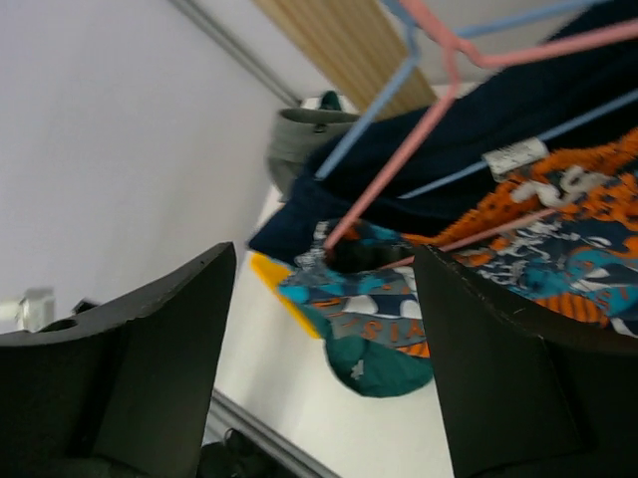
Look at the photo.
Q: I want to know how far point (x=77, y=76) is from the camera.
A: 626 mm
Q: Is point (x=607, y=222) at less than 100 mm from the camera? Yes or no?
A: no
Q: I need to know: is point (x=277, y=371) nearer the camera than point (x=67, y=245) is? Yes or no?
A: no
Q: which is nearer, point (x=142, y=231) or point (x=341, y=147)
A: point (x=341, y=147)
